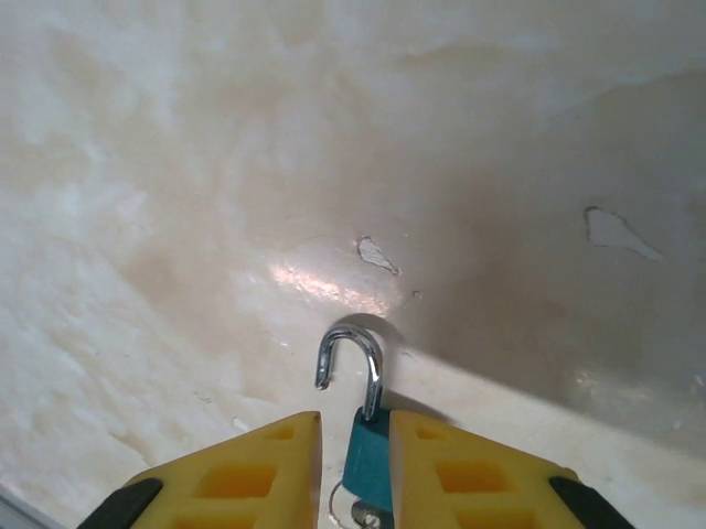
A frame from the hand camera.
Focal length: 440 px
camera proximity the padlock at pixel (x=367, y=462) vs the point at (x=60, y=498) = the padlock at pixel (x=367, y=462)
farther from lens, the point at (x=72, y=456) or the point at (x=564, y=118) = the point at (x=72, y=456)
the point at (x=374, y=111) distance from lens = 98 millimeters
the point at (x=434, y=269) depth estimate = 103 millimeters
camera-to-point at (x=377, y=150) distance = 100 millimeters
camera depth of the point at (x=466, y=368) = 108 millimeters
